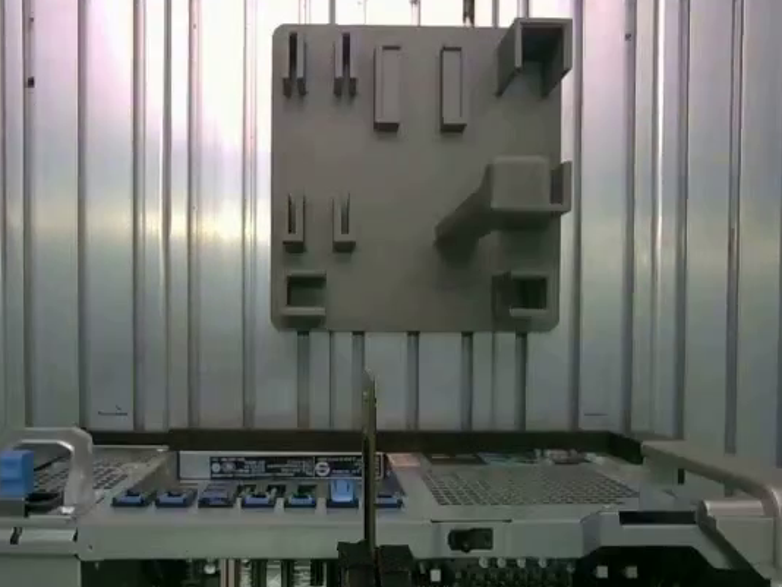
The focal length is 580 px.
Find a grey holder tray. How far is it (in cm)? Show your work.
Pixel: (421, 177)
Opposite edges: (421, 28), (421, 330)
Span in the image = 330 - 28 = 302 px
Physical span ≈ 21.6 cm
Distance from the camera = focal length · physical span / span in the image = 580 · 21.6 / 302 = 41.5 cm
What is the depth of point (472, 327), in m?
0.42
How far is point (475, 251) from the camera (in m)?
0.41
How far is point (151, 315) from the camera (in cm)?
41.9
